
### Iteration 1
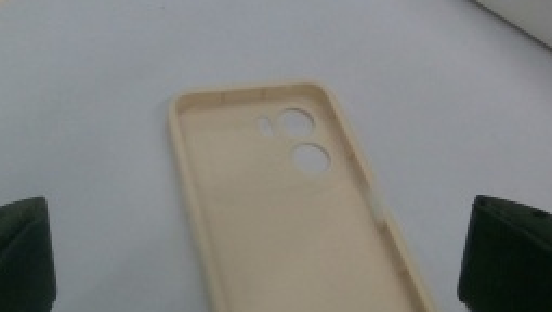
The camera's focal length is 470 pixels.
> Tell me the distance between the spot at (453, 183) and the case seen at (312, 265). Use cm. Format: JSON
{"estimate_cm": 8.6}
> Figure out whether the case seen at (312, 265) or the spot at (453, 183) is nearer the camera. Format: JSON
{"estimate": "case seen at (312, 265)"}
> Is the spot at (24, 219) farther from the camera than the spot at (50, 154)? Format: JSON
{"estimate": false}
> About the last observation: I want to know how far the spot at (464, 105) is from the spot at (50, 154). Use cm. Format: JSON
{"estimate_cm": 20.8}

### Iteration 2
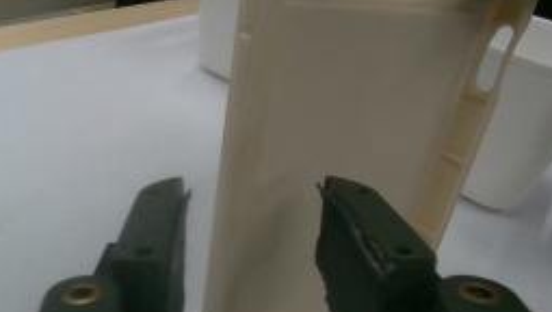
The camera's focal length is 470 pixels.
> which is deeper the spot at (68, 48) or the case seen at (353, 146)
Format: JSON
{"estimate": "spot at (68, 48)"}
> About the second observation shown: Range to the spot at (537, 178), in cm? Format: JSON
{"estimate_cm": 29.8}
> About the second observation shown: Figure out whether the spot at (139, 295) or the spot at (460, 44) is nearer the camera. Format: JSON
{"estimate": "spot at (139, 295)"}
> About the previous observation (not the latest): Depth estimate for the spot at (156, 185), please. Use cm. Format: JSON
{"estimate_cm": 18.8}
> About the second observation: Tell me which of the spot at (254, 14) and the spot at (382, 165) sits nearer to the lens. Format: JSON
{"estimate": "spot at (254, 14)"}
